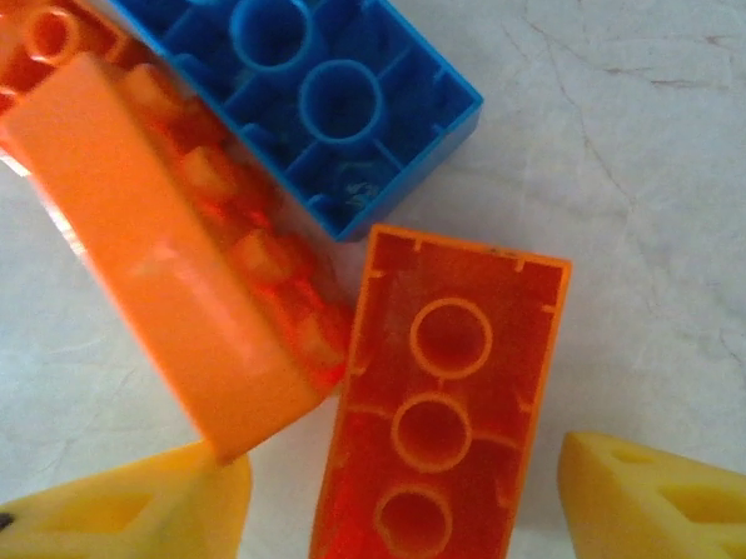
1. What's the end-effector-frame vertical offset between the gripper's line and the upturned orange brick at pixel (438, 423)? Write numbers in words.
Up by one centimetre
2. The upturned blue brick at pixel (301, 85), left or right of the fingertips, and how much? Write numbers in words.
Left by two centimetres
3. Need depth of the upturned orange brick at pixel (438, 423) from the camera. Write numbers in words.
Nine centimetres
